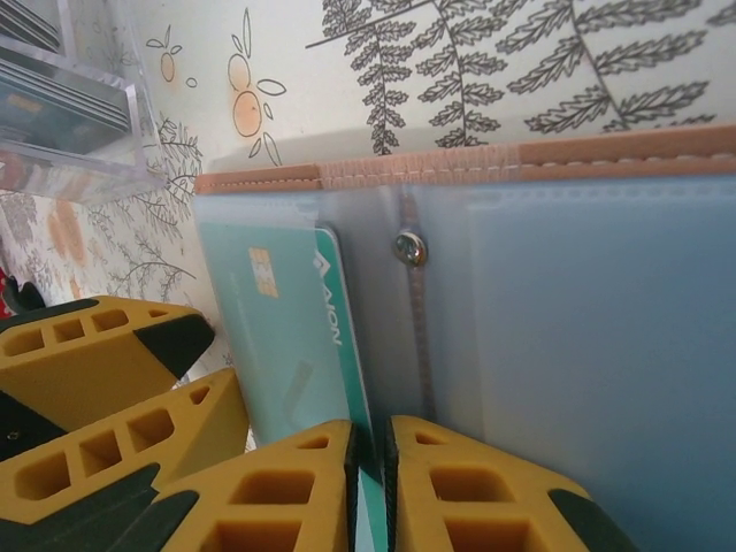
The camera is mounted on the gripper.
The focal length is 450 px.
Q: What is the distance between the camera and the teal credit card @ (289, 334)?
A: 10.0 cm.
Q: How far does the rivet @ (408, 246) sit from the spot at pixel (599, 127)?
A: 3.3 cm.
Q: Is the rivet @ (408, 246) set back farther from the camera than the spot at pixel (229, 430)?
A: No.
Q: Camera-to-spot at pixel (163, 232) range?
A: 17.2 cm.
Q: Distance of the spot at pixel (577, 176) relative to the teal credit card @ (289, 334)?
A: 6.6 cm.
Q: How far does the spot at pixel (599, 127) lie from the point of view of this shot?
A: 6.1 cm.
